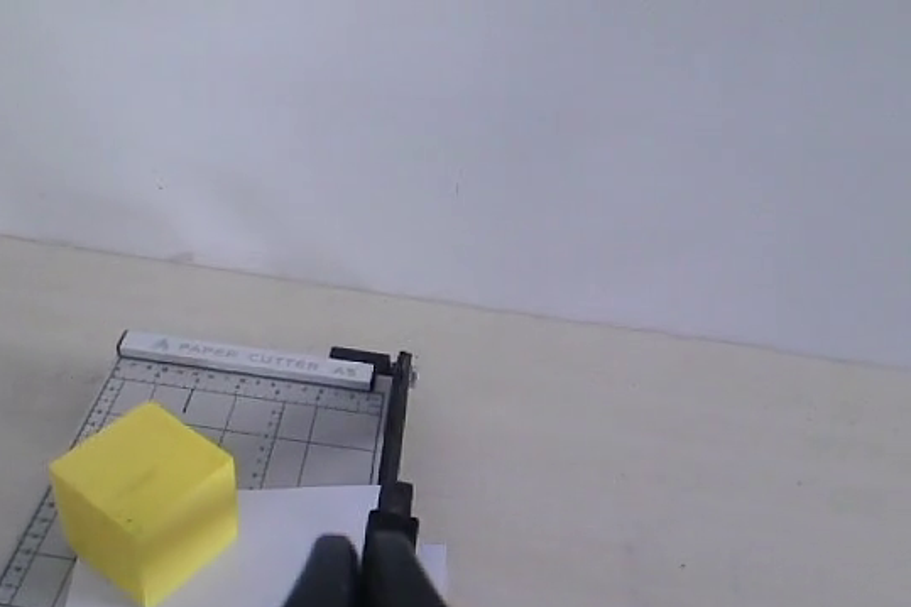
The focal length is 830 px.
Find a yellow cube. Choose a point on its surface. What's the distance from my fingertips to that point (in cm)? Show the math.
Where the fingertips would meet: pixel (362, 596), depth ≈ 12.1 cm
Yellow cube: pixel (146, 497), depth ≈ 37.5 cm
Forward = object depth − fingertip depth = 37.5 − 12.1 = 25.4 cm
Right of the fingertips ≈ -9.7 cm
Down from the fingertips ≈ 2.8 cm
Distance = √(forward² + right² + down²) = √(25.4² + (-9.7)² + 2.8²) = 27.3 cm
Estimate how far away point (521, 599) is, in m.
0.460
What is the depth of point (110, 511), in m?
0.367
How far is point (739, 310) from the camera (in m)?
0.626
